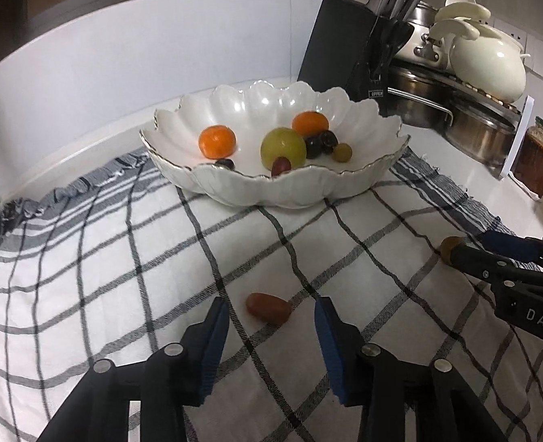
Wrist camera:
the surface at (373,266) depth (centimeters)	18.0
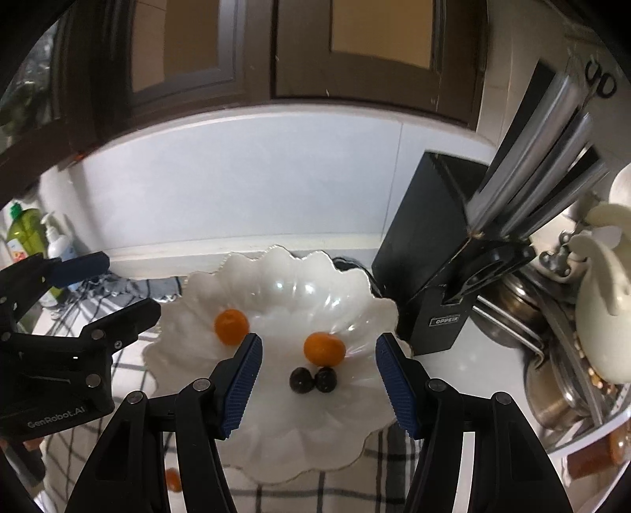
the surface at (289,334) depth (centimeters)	30.6
